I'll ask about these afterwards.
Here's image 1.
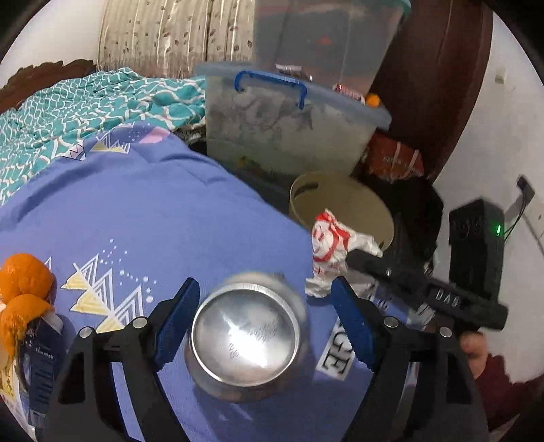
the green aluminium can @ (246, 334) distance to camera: 10.4 cm
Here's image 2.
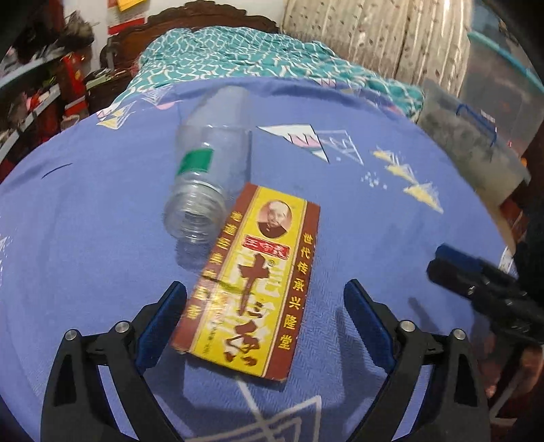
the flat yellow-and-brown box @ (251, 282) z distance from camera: 11.0 cm
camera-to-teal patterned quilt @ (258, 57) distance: 87.4 cm
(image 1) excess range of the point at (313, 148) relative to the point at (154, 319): 34.1 cm
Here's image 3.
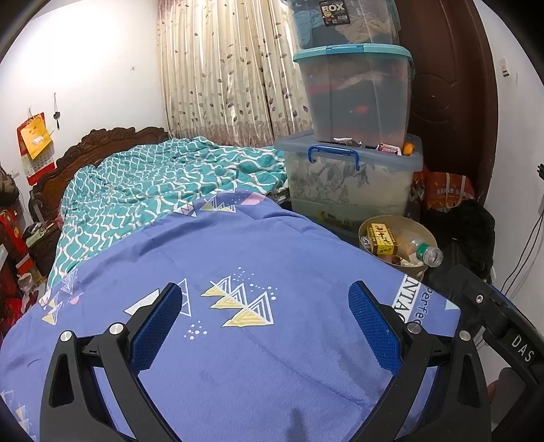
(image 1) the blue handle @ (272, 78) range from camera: 31.3 cm
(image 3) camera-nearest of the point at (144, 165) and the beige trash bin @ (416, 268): the beige trash bin @ (416, 268)
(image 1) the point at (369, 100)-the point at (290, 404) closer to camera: the point at (290, 404)
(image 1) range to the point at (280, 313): 10.9 cm
